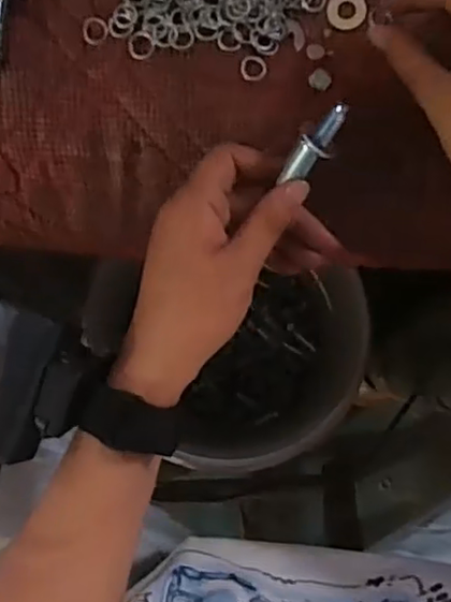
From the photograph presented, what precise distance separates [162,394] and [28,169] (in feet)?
0.54

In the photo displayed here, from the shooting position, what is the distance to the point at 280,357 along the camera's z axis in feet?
2.59

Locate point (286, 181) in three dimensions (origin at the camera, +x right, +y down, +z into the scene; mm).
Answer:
(29, -56, 325)

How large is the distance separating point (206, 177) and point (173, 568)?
8.06 inches

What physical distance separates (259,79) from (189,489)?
0.53m

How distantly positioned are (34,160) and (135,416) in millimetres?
169

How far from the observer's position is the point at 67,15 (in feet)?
1.23

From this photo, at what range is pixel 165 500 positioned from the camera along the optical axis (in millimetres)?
782

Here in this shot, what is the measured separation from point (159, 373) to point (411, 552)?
0.27m

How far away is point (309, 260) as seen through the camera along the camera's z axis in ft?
1.16

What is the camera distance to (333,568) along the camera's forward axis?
0.40 meters

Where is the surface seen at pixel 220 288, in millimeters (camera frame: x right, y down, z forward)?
(-2, -6, 310)

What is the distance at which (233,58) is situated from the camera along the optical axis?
37.3 centimetres

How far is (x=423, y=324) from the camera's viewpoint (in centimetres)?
72.8

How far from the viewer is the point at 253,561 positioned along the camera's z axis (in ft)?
1.31

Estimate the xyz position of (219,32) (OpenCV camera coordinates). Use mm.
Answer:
(-3, -146, 373)

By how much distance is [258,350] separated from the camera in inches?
31.78

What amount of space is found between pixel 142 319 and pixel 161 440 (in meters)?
0.06
